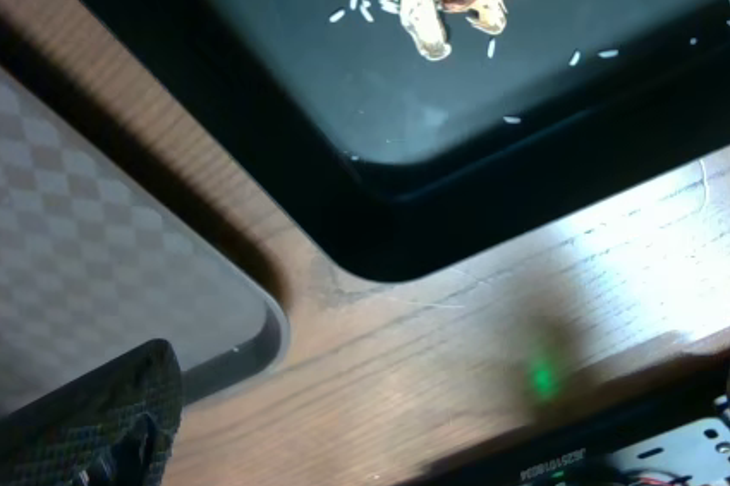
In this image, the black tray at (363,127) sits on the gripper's left.
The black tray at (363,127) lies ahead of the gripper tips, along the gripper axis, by 0.136 meters.
